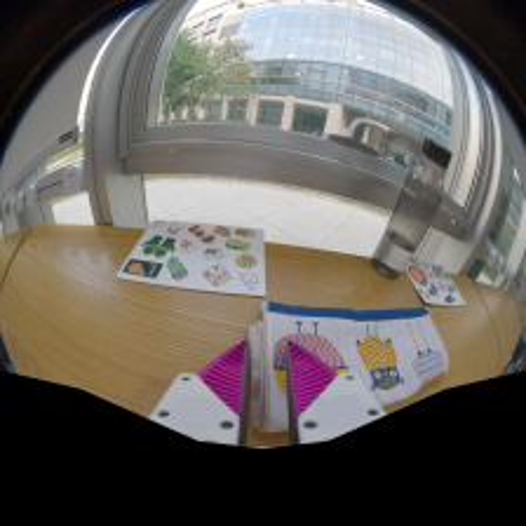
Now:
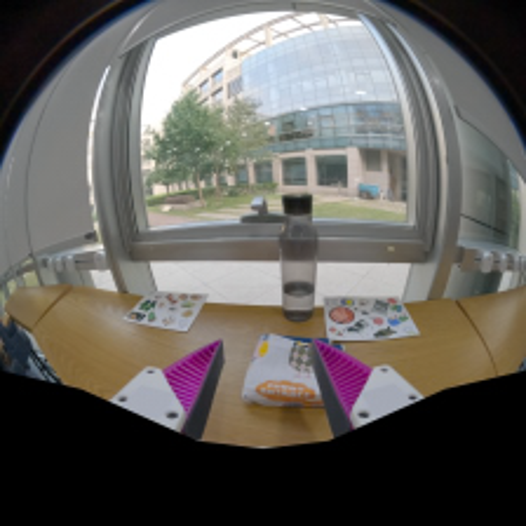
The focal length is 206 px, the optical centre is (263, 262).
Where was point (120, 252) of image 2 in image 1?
[111, 160]
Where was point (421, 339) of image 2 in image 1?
[467, 309]
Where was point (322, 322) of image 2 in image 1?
[410, 282]
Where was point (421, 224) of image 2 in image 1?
[469, 207]
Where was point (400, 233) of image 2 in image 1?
[456, 209]
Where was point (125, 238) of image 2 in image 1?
[122, 138]
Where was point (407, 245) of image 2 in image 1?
[459, 221]
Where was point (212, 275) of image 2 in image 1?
[182, 207]
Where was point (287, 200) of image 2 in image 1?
[434, 147]
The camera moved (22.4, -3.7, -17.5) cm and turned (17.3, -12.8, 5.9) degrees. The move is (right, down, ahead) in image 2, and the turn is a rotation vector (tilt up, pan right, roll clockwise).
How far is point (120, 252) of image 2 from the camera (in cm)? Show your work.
Match in image 1: (111, 160)
Lens distortion: too large to triangulate
Depth by eye ≈ 53.5 cm
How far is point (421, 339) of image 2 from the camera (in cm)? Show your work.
Match in image 1: (467, 309)
Lens distortion: too large to triangulate
Depth by eye ≈ 29.8 cm
